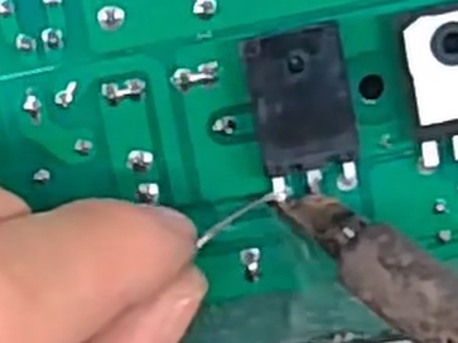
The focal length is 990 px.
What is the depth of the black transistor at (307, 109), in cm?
15.5
